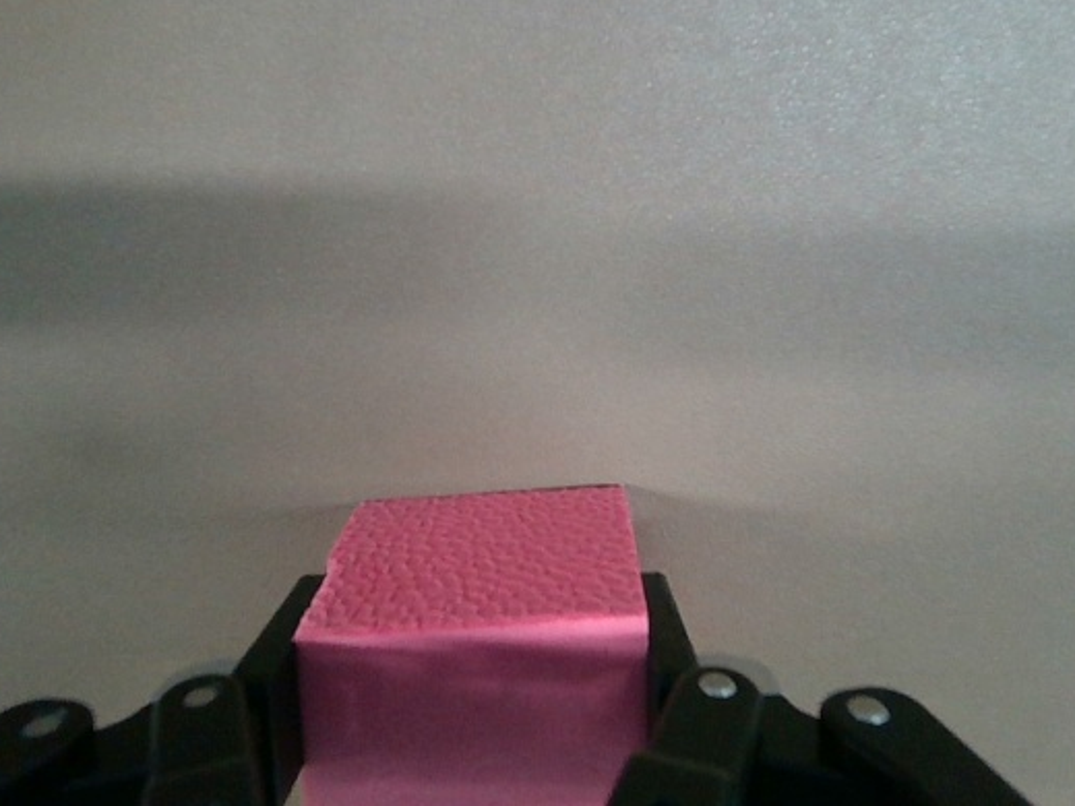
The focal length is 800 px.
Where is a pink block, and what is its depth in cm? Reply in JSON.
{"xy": [474, 629], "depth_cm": 13.0}
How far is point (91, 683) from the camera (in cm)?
18.8
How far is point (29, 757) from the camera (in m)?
0.097
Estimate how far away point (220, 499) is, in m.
0.179
